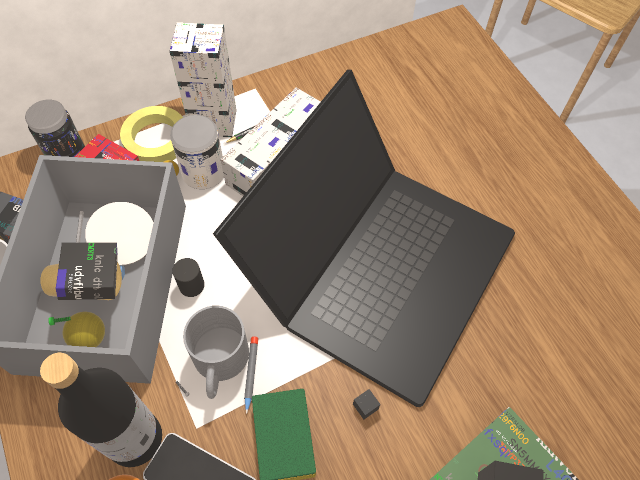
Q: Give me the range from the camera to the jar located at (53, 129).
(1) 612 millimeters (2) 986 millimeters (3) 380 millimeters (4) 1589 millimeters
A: 2
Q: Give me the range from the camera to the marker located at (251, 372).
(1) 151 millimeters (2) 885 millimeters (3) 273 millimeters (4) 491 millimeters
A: 2
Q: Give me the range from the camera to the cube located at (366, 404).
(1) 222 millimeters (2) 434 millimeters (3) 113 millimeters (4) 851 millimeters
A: 4
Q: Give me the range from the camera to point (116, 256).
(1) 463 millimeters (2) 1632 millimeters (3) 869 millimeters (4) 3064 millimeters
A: 3
